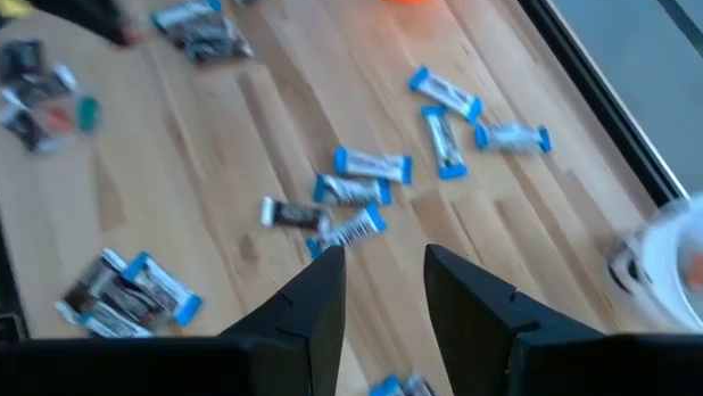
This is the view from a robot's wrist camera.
1. How far from the camera would you say the spot at x=367, y=108 is?
Approx. 18.7 inches.
2. From the camera's viewpoint, is the spot at x=660, y=232 closer in than the spot at x=5, y=16?
No.
3. Camera distance of the spot at x=67, y=72?
Approx. 18.7 inches.
4. What's the depth to the spot at x=247, y=153?
Approx. 18.1 inches.
